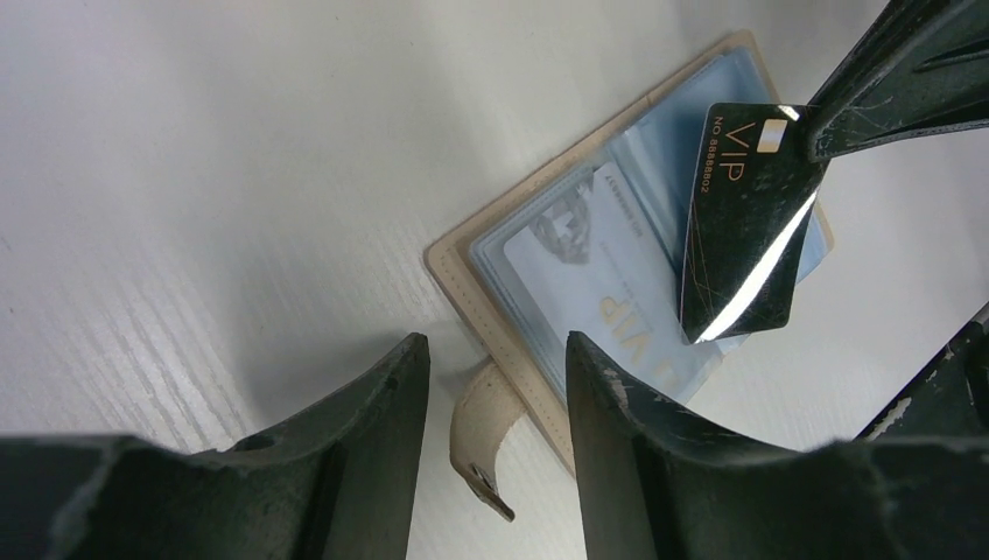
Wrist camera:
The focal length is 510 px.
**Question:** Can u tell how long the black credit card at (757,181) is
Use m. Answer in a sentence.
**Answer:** The longest measurement of the black credit card at (757,181) is around 0.081 m.

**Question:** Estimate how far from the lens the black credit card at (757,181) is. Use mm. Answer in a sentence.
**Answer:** From the lens, the black credit card at (757,181) is about 173 mm away.

